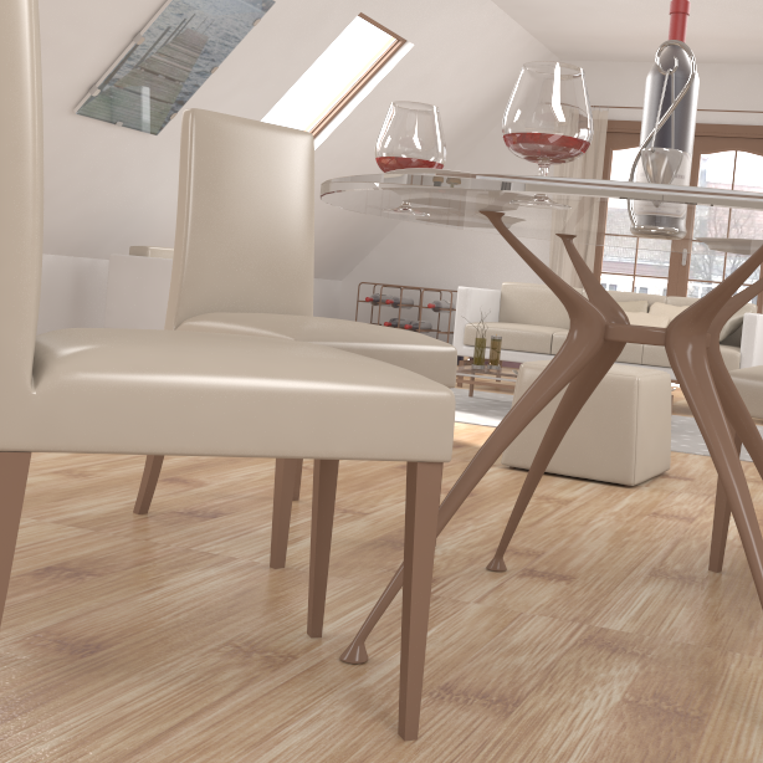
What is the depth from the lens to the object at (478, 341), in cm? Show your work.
Edge pixels: (480, 310), (484, 365)
Physical size across the line of sight ≈ 30.5 cm
Apparent size = √((484 − 480)² + (365 − 310)²) = 55 px
Focal length ≈ 1100 px
Distance = focal length × physical size / apparent size = 1100 × 30.5 / 55 = 610.0 cm
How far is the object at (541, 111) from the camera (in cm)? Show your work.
Edge pixels: (547, 61), (547, 175)
Physical size across the line of sight ≈ 16.9 cm
Apparent size = 175 − 61 = 114 px
Distance = focal length × physical size / apparent size = 1100 × 16.9 / 114 = 163.1 cm
